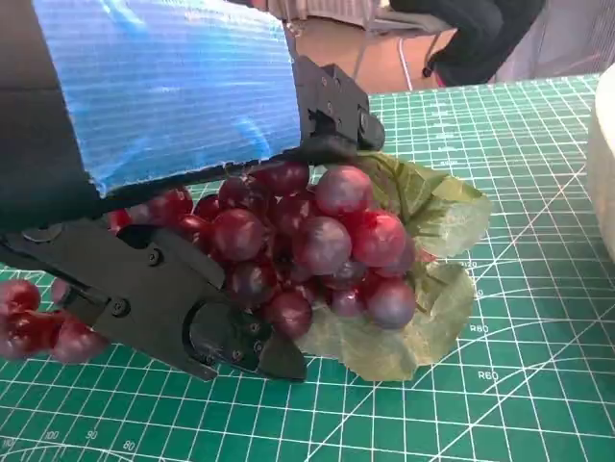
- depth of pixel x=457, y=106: 27.3 centimetres
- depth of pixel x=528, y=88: 27.8 centimetres
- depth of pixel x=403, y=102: 29.2 centimetres
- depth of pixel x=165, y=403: 13.6 centimetres
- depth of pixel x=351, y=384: 13.0 centimetres
